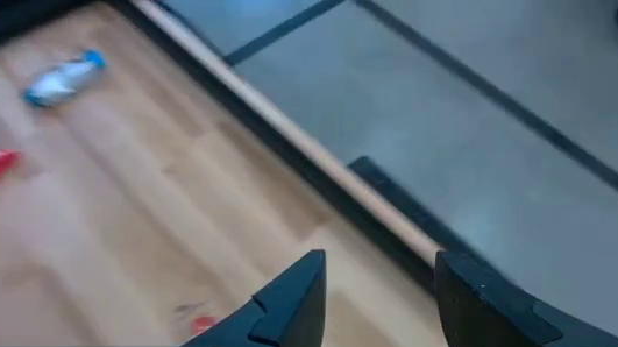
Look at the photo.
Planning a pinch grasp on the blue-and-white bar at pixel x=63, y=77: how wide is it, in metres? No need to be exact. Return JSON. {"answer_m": 0.04}
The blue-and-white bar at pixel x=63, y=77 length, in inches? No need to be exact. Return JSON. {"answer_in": 4}
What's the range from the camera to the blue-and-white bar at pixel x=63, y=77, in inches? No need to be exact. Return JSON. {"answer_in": 17}
